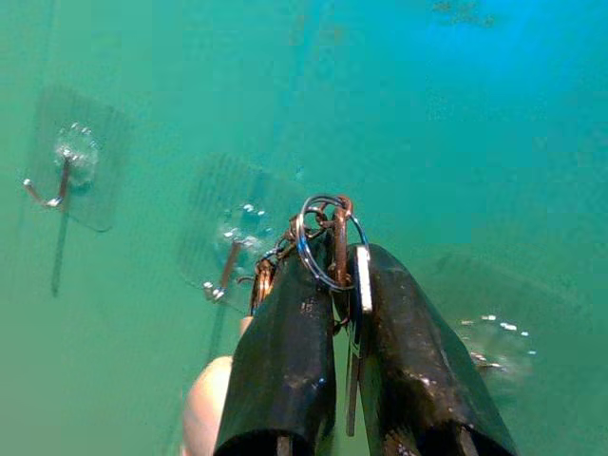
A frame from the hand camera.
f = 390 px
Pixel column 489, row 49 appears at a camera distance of 4.6 inches.
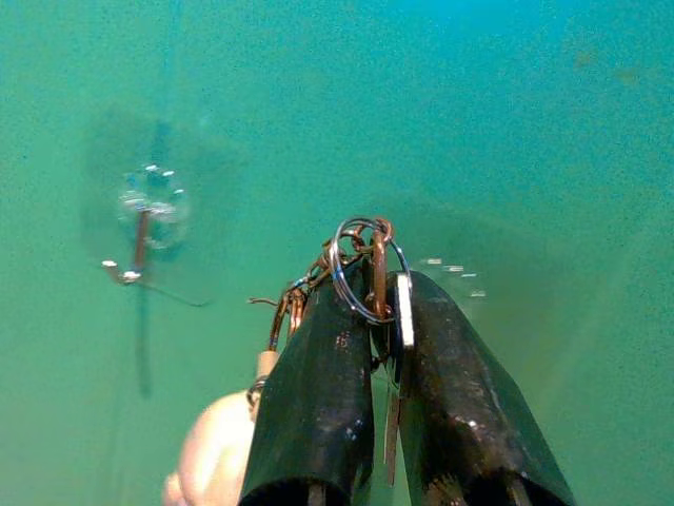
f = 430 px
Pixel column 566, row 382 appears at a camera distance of 5.0 inches.
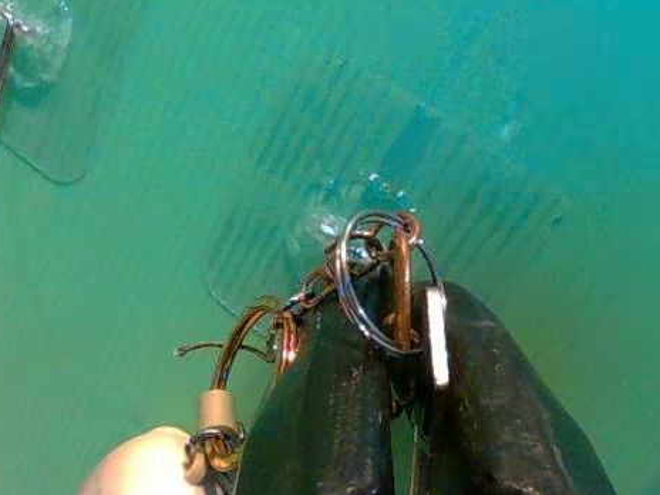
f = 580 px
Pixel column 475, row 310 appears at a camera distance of 3.6 inches.
